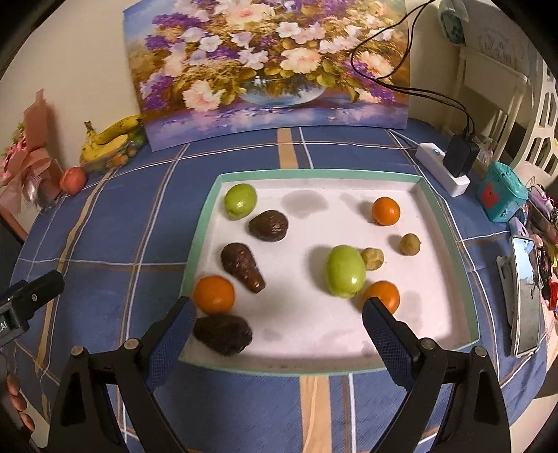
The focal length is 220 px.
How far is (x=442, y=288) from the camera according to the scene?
0.602ft

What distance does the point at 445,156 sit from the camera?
0.267m

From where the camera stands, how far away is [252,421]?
0.420 feet

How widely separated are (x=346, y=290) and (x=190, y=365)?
0.536 feet

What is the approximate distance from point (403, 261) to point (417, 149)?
25.0 centimetres

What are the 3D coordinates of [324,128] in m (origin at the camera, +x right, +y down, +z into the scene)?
(0.092, -0.200, 0.398)

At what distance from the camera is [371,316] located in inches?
3.57

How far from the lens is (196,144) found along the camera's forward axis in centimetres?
40.4

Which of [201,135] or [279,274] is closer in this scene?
[279,274]

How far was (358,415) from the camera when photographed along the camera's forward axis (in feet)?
0.404

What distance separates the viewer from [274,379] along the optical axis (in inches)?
6.05

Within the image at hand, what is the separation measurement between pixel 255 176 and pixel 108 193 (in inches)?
12.98

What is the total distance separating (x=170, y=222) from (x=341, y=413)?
302 mm

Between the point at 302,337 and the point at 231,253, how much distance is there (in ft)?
0.338

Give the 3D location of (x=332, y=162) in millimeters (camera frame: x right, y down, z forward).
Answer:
(82, -101, 319)

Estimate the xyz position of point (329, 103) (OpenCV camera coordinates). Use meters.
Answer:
(0.102, -0.247, 0.374)

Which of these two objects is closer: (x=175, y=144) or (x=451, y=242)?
(x=451, y=242)

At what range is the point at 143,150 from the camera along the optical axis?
1.445ft

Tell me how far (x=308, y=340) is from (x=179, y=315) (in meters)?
0.129

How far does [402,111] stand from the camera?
0.370 metres

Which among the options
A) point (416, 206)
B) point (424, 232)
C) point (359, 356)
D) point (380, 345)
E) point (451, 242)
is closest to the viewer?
point (380, 345)

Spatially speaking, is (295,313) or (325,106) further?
(325,106)

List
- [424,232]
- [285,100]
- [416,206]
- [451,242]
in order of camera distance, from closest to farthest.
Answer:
1. [451,242]
2. [424,232]
3. [416,206]
4. [285,100]
